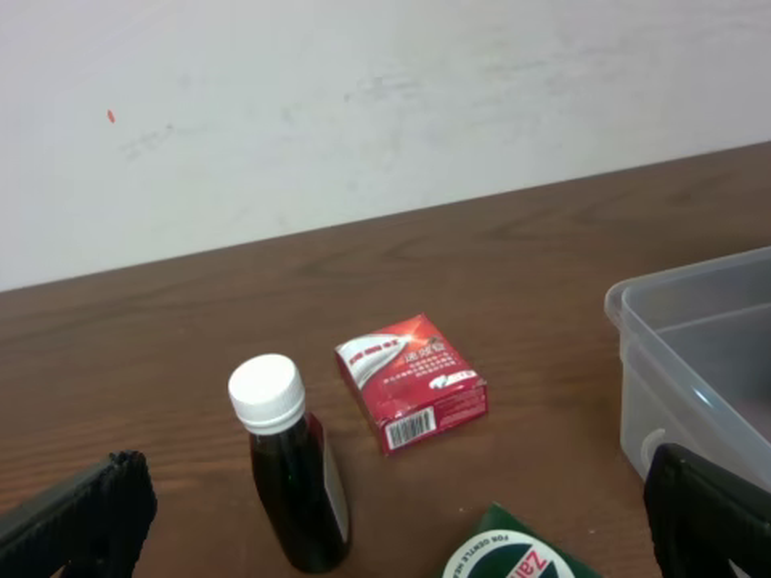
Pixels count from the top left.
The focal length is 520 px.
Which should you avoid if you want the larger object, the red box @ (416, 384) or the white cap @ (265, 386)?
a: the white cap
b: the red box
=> a
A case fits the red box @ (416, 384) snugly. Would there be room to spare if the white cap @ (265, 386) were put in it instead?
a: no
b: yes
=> b
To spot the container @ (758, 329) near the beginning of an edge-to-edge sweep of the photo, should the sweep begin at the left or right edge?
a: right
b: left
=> a
